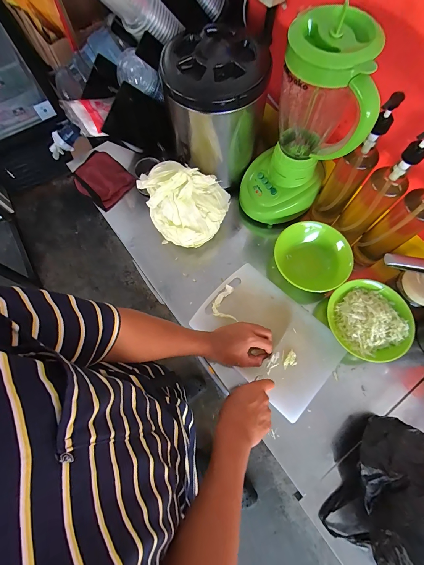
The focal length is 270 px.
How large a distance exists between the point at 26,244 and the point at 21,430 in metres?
1.714

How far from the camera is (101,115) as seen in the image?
0.612m

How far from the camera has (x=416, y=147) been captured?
1.332 feet

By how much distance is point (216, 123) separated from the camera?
57.4 centimetres

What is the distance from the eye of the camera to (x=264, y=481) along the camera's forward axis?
3.798 feet

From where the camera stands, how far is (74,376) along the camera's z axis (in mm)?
249

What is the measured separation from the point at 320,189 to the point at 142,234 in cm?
45.7

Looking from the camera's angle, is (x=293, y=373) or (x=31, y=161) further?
(x=31, y=161)

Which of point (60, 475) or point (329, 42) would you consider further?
point (329, 42)

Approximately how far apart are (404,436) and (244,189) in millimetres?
611

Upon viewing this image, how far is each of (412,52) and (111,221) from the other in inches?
26.95

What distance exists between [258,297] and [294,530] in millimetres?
1104

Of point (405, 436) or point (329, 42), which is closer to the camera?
point (329, 42)

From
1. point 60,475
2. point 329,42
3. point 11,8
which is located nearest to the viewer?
point 60,475

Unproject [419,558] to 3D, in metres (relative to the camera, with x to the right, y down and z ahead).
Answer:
(0.299, 0.397, 0.385)

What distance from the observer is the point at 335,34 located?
377mm

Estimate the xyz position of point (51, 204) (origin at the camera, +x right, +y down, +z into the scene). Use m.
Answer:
(-0.921, -0.447, 1.526)

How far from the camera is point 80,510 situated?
20.3 cm

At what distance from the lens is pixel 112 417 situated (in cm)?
28.4

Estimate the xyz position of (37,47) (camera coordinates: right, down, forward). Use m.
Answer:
(-0.699, -0.943, 1.058)

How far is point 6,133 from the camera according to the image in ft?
4.464

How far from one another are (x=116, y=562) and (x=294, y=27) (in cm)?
66.6

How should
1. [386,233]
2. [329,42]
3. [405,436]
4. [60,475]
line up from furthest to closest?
[386,233] → [405,436] → [329,42] → [60,475]
